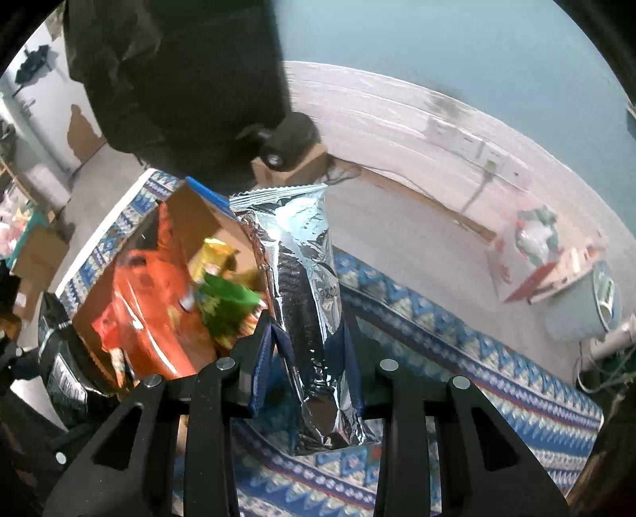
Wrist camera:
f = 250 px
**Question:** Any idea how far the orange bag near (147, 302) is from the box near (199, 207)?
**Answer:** 7.8 inches

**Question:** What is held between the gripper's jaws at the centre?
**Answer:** It is a long, shiny silver foil packet.

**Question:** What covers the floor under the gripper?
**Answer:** A blue patterned rug

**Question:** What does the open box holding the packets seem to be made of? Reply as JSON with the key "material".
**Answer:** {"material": "cardboard"}

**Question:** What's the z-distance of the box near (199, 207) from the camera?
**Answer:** 12.2 inches

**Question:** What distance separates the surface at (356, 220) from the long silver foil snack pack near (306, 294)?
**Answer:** 29.1 inches

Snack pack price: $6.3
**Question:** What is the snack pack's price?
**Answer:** $6.3

